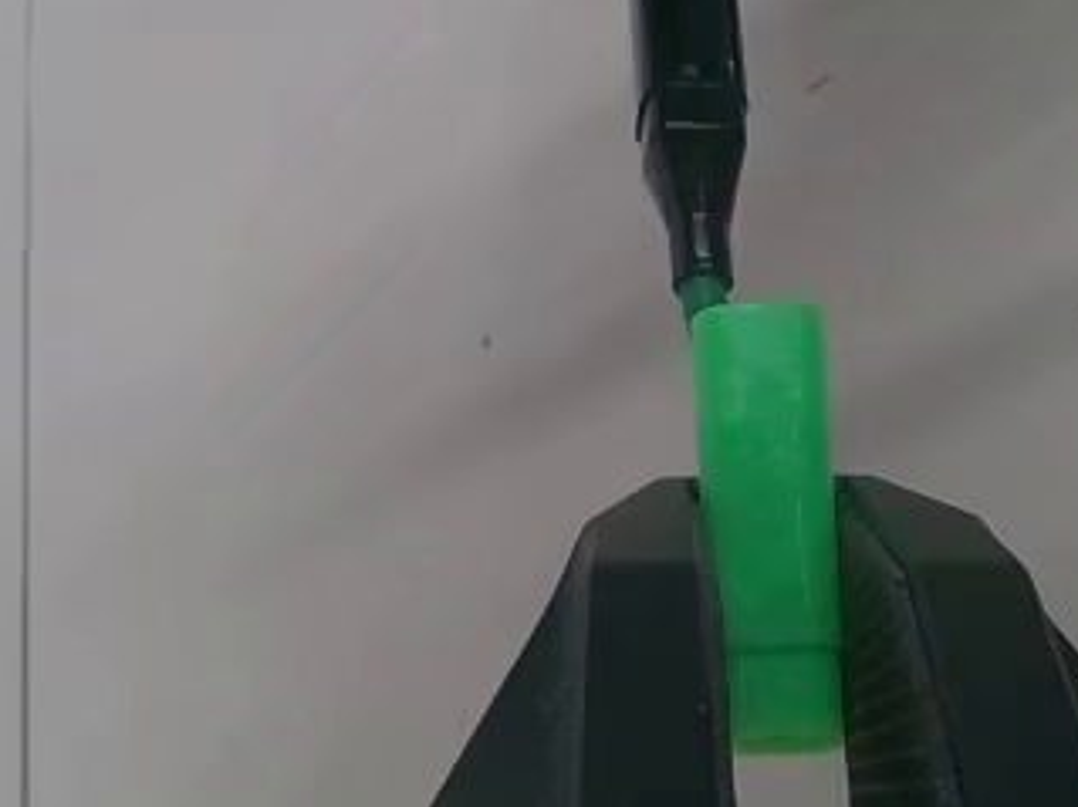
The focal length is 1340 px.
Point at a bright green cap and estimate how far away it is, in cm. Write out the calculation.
Pixel: (755, 352)
Edges: (755, 306), (784, 751)
Apparent size = √((784 - 755)² + (751 - 306)²) = 446 px
Real size ≈ 3.2 cm
Distance = focal length · real size / apparent size = 1340 · 3.2 / 446 = 9.6 cm
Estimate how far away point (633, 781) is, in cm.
6.5
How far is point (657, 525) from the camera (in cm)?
8.9
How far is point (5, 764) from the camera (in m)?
0.269
